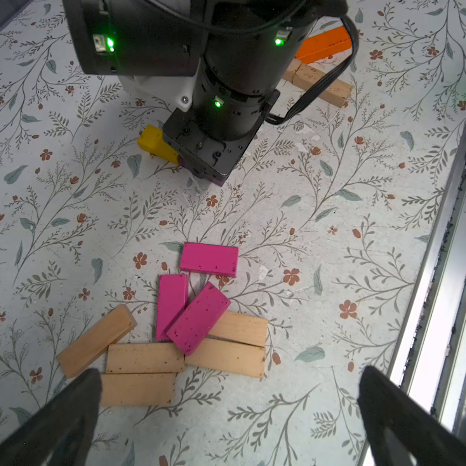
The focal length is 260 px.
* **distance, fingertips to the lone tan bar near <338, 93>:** 0.35 m
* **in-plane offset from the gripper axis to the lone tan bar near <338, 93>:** 0.14 m right / 0.08 m up
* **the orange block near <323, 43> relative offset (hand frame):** 0.13 m right / 0.14 m up / 0.37 m forward
